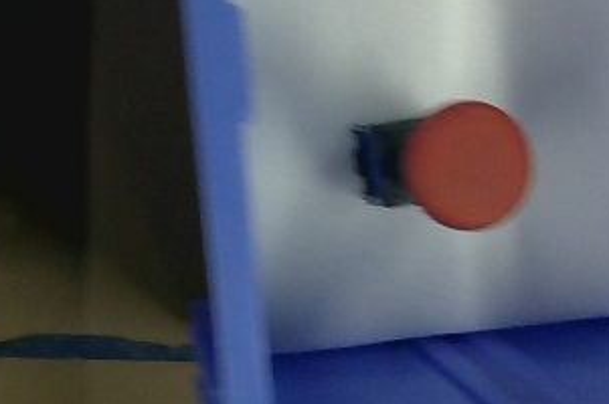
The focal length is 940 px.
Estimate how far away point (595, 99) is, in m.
0.362
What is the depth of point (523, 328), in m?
0.367
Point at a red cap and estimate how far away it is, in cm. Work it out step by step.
Pixel: (468, 162)
Edges: (411, 195), (525, 138)
Apparent size = √((525 − 411)² + (195 − 138)²) = 127 px
Actual size ≈ 4.1 cm
Depth = focal length × actual size ÷ apparent size = 940 × 4.1 ÷ 127 = 30.3 cm
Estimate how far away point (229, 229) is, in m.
0.248
